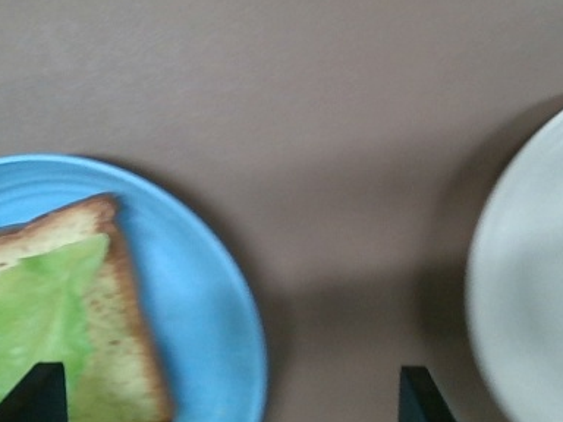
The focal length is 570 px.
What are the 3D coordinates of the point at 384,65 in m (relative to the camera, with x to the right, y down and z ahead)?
(0.049, -0.069, 0.265)

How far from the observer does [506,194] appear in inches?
9.85

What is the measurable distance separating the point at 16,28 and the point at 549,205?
0.267 m

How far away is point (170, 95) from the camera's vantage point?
0.271 meters

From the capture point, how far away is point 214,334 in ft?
0.913

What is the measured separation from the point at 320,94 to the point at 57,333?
16.4 centimetres

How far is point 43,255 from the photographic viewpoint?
0.833ft

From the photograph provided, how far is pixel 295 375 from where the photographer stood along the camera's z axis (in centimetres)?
29.2

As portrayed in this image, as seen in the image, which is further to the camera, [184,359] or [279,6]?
[184,359]

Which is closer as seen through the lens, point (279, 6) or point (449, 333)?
point (279, 6)

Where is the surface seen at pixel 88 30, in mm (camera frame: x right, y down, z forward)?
(-93, -87, 267)

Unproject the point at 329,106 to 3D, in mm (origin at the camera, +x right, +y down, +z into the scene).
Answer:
(23, -50, 269)

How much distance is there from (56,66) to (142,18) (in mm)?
49

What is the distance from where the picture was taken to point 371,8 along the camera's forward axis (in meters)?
0.261

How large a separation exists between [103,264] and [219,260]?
0.175 ft

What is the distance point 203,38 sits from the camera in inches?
10.48

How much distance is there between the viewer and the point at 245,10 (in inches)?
10.36

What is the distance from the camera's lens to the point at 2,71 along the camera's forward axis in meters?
0.271

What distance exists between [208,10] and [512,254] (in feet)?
0.598

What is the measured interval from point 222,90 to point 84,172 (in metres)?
0.074
